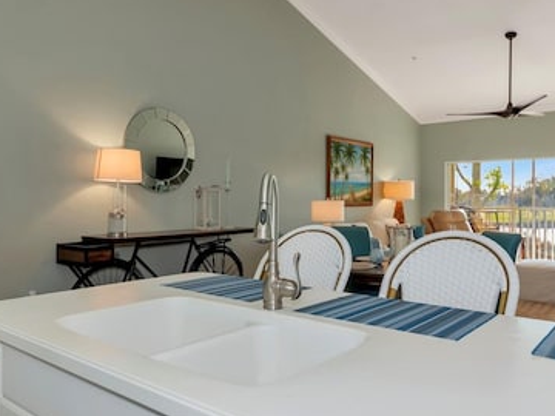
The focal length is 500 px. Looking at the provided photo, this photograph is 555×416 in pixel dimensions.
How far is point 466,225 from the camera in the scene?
7.02 meters

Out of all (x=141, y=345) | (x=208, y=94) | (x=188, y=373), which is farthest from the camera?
(x=208, y=94)

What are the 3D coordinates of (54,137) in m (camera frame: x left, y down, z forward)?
(1.66, -0.53, 3.81)

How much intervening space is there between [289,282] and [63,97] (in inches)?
125

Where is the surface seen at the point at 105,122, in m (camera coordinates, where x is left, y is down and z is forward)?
(1.39, -0.70, 4.10)

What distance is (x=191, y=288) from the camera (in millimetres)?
1676

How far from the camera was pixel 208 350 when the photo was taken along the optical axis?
1.19 meters

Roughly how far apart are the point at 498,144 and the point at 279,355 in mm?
7948

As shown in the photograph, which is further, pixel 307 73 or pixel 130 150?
pixel 307 73

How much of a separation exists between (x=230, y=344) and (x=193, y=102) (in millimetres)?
3848

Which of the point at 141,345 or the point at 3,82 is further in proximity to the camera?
the point at 3,82

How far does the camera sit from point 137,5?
4284mm

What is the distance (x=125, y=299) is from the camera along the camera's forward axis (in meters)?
1.52

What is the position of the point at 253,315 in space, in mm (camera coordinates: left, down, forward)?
(61, 282, 1327)

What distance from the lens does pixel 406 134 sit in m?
8.40

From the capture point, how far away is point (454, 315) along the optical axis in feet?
4.25

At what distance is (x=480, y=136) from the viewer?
8.30 meters

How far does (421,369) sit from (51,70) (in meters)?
3.73

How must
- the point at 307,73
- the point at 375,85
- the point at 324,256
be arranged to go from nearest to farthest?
the point at 324,256, the point at 307,73, the point at 375,85

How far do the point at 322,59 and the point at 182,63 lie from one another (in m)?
2.26

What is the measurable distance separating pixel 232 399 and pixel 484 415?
0.36m

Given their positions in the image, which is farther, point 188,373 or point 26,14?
point 26,14

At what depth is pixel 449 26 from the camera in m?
5.53
